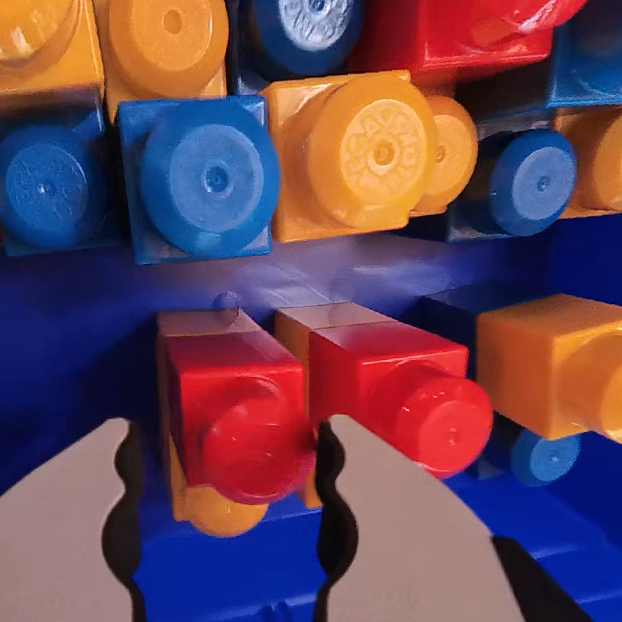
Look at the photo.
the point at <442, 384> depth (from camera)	147 millimetres
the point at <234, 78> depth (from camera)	172 millimetres
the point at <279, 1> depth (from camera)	155 millimetres
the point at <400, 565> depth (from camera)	83 millimetres
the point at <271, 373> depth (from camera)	144 millimetres
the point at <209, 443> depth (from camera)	129 millimetres
